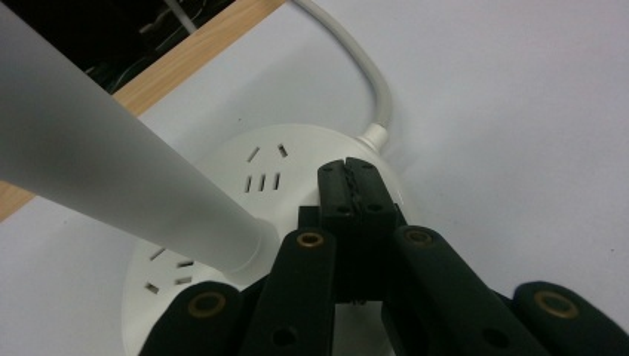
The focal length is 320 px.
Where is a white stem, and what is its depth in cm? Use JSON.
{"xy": [110, 169], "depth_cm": 6.2}
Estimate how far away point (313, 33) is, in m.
0.214
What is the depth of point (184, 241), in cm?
8.4
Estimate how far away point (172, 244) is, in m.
0.084
